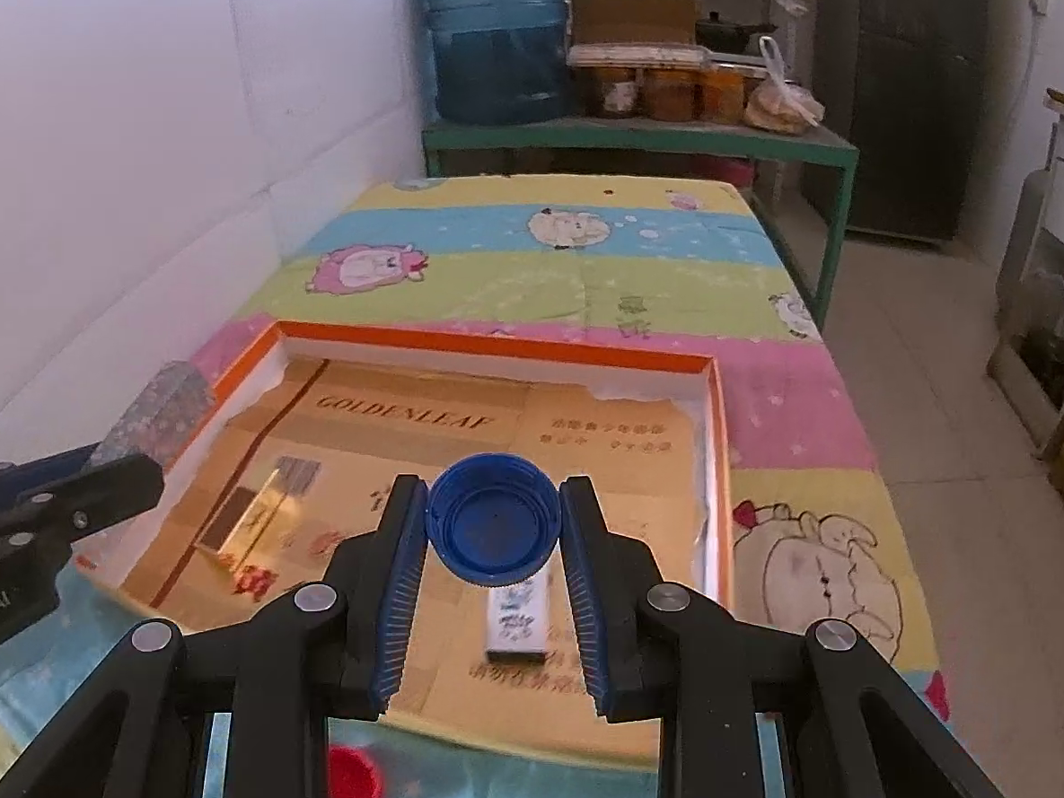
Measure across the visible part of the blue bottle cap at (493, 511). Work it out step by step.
Real size: about 3.0 cm
Edge pixels: (493, 453), (493, 586)
Apparent size = 586 - 453 = 133 px
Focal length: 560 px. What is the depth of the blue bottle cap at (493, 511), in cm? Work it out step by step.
Depth = focal length * real size / apparent size = 560 * 3.0 / 133 = 12.6 cm
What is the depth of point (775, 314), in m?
0.405
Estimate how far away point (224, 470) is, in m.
0.296
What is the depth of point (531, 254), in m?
0.511
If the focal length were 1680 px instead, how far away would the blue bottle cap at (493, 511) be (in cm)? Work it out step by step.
Depth = focal length * real size / apparent size = 1680 * 3.0 / 133 = 37.9 cm
